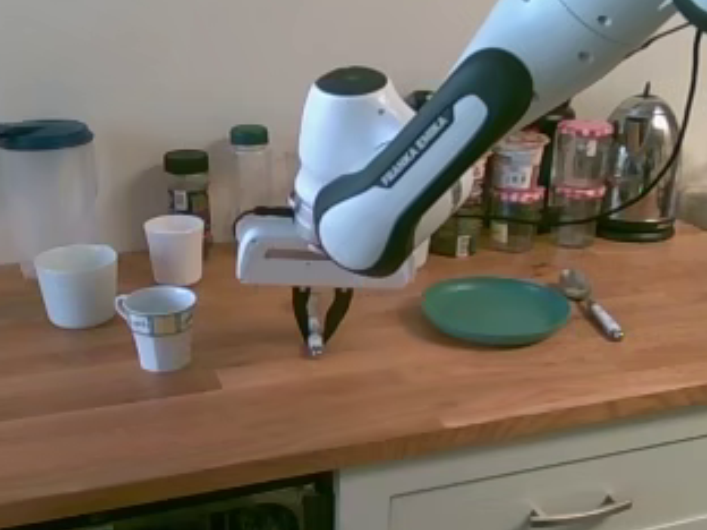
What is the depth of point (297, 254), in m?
0.99
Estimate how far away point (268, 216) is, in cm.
96.4
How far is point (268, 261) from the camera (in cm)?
99.1
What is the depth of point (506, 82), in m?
0.67
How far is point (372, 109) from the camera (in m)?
0.84
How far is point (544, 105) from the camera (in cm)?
69.2
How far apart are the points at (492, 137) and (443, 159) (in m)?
0.04
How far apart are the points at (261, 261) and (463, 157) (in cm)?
33.2
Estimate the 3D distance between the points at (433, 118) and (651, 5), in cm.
17.3
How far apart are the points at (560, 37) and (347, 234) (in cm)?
23.8
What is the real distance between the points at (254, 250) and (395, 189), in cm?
26.0
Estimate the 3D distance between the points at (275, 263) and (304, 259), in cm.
3.3
